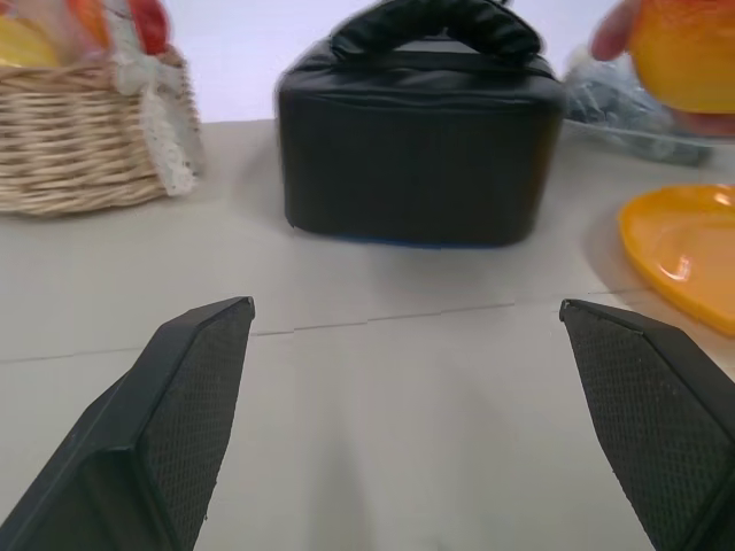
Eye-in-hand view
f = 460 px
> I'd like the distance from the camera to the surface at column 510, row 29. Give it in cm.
31.5
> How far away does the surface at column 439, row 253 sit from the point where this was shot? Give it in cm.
34.0
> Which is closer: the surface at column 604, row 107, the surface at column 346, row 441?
surface at column 346, row 441
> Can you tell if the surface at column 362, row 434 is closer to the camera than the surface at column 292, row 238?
Yes.
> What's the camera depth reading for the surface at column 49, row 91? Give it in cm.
33.6
